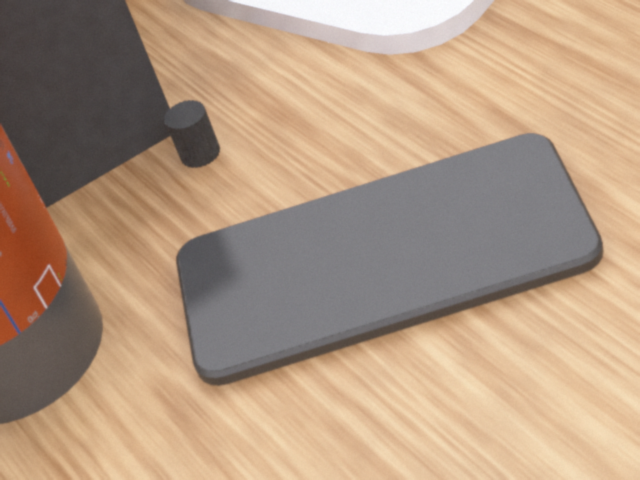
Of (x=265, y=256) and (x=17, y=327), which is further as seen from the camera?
(x=265, y=256)

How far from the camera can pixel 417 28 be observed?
60.1cm

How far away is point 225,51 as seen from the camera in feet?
2.108

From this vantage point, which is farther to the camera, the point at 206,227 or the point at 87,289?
the point at 206,227

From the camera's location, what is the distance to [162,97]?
1.947 feet

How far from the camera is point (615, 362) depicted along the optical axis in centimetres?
46.2

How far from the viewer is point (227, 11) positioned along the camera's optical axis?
65.9 centimetres

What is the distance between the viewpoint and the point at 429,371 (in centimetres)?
47.9

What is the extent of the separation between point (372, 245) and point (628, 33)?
0.162 meters

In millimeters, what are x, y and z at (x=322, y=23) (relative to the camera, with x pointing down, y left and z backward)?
(-102, -1, -621)

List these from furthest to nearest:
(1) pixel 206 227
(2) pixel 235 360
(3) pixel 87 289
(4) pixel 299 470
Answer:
(1) pixel 206 227 → (3) pixel 87 289 → (2) pixel 235 360 → (4) pixel 299 470

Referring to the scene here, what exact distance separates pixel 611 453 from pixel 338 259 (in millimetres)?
135

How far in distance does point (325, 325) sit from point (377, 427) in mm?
48

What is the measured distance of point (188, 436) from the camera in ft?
1.588

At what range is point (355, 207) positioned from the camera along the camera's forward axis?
0.534 meters

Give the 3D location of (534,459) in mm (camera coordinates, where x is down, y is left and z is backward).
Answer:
(74, -72, -443)

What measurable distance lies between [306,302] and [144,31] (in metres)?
0.227

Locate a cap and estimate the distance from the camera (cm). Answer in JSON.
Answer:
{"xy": [192, 133], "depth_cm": 57.3}
